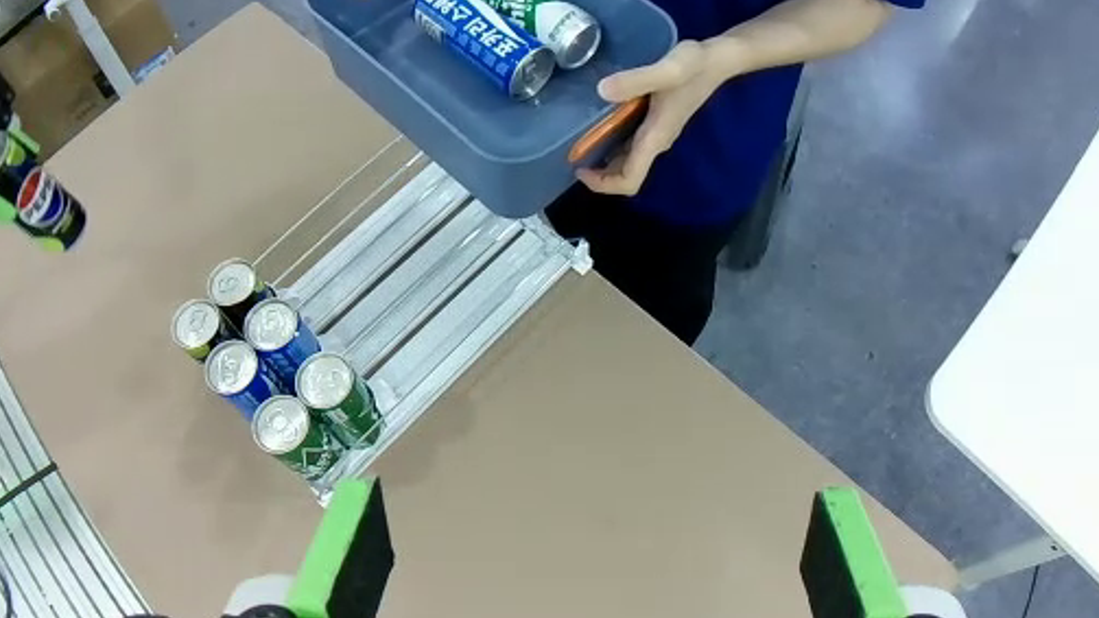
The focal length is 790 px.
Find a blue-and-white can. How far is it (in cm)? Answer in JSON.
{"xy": [479, 36], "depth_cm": 62.0}
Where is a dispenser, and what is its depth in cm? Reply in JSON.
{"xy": [435, 254], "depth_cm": 85.7}
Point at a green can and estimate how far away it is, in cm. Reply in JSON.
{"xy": [532, 1], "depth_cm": 64.0}
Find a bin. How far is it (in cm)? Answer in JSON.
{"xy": [488, 158], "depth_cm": 52.9}
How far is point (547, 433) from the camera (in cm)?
76.9
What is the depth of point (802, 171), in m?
2.00
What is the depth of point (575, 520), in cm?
72.9
